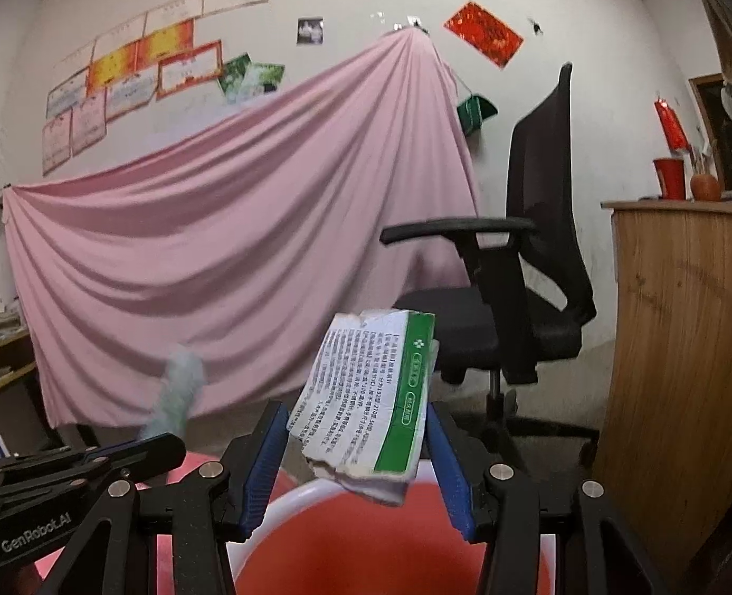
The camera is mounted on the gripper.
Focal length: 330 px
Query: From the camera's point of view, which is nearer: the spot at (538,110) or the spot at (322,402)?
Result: The spot at (322,402)
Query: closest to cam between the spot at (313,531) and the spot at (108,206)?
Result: The spot at (313,531)
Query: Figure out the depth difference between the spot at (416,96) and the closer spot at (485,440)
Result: 238 mm
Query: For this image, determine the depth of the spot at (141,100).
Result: 831 mm
